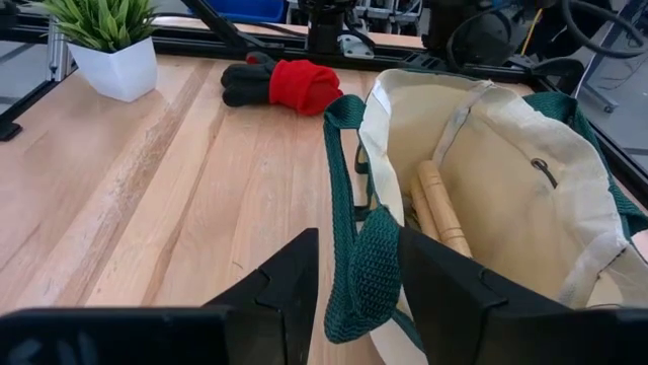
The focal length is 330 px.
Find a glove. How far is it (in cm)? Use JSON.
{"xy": [298, 84], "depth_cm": 40.3}
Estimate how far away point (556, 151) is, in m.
0.189
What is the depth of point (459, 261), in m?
0.079
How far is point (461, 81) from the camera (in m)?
0.244
